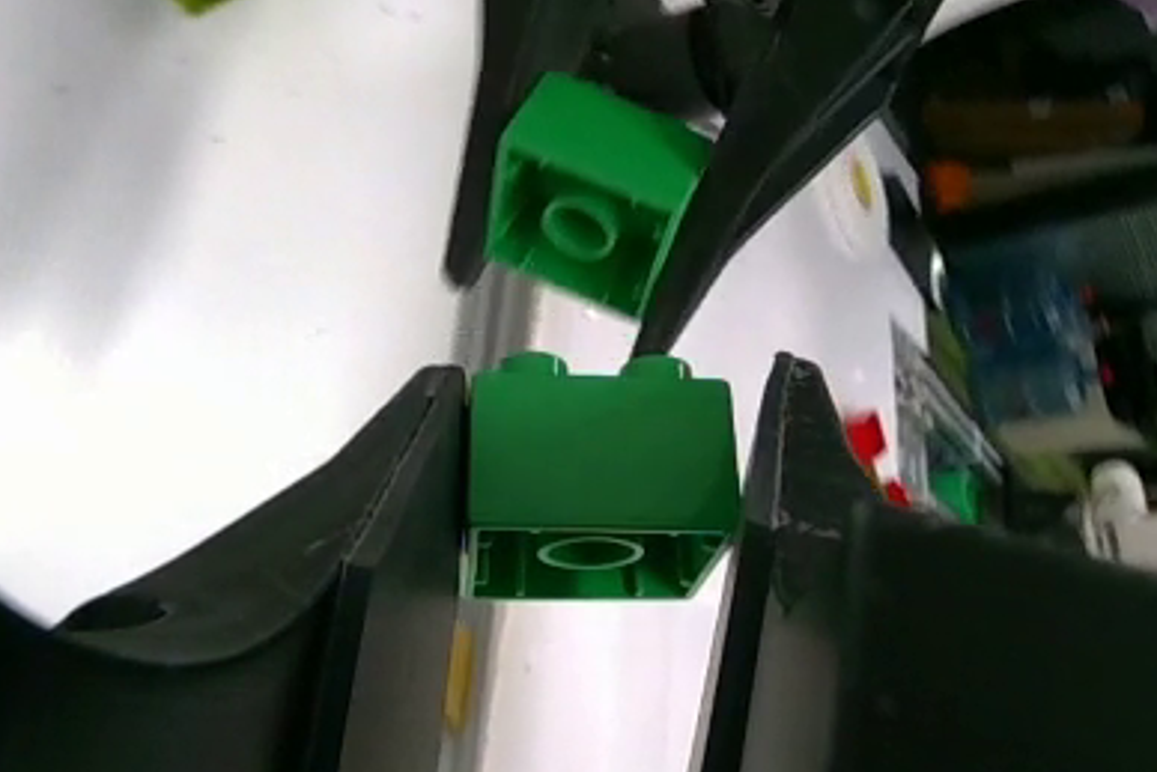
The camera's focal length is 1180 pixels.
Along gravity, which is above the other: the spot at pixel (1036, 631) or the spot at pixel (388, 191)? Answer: The spot at pixel (1036, 631)
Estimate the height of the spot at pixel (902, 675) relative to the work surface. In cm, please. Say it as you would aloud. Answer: Twenty-nine centimetres
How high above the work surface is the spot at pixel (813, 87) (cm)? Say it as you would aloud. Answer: Twenty-five centimetres
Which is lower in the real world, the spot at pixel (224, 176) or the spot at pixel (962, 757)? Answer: The spot at pixel (224, 176)
